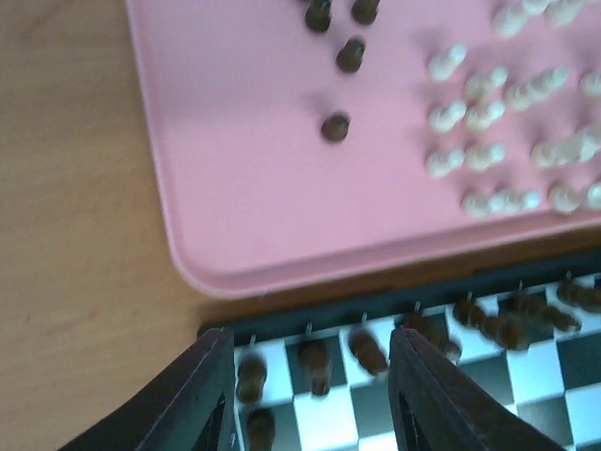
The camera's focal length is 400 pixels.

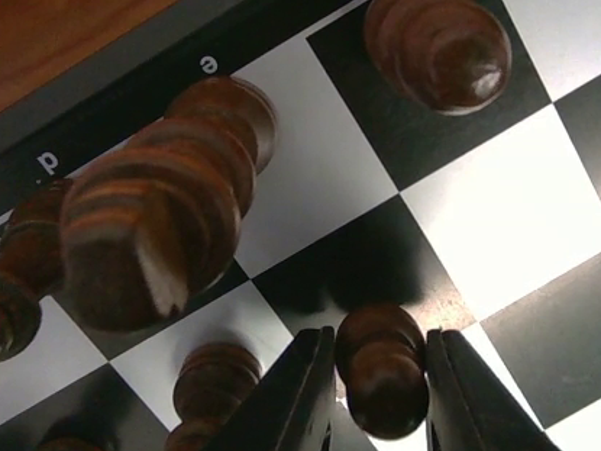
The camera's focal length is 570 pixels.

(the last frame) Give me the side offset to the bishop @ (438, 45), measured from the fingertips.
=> 0.5cm right
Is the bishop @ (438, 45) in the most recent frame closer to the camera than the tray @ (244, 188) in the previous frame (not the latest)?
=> yes
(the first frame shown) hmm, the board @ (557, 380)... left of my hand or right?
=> right
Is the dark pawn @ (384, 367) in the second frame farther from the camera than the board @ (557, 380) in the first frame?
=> no
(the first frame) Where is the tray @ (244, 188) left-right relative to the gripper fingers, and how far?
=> 4.1cm left
